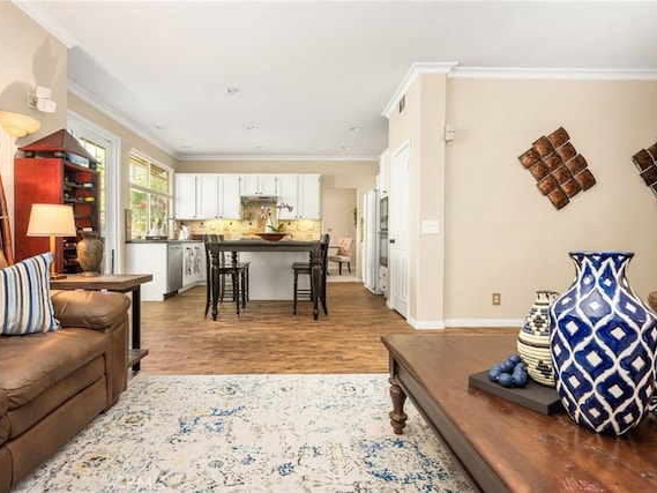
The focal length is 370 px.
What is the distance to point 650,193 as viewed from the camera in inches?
161

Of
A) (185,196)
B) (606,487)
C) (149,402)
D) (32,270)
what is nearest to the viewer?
(606,487)

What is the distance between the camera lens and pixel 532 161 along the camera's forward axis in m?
3.97

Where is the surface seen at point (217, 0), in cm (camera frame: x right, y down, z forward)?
(-83, -183, 270)

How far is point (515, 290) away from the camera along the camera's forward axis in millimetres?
4033

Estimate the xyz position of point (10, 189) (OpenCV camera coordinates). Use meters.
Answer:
(-2.32, -0.41, 2.60)

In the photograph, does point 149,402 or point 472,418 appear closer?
point 472,418

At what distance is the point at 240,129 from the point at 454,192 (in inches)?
147

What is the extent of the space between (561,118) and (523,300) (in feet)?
6.58

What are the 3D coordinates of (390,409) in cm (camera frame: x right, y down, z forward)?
(34, 90, 203)

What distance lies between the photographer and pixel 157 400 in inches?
82.3

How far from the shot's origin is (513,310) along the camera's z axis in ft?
13.3

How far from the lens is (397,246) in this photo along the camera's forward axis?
4.79 metres

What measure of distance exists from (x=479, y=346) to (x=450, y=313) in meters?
2.38

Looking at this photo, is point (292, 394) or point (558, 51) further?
point (558, 51)

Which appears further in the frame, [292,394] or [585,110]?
[585,110]

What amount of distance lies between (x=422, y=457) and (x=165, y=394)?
1503 millimetres

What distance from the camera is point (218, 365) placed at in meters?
2.70

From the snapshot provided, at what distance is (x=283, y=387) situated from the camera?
2.30 m

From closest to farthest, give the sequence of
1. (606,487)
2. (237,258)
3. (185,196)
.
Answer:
(606,487), (237,258), (185,196)

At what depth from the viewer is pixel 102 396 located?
182 centimetres

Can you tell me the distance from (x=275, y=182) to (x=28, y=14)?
17.0 ft

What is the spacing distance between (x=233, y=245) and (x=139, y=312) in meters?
1.91
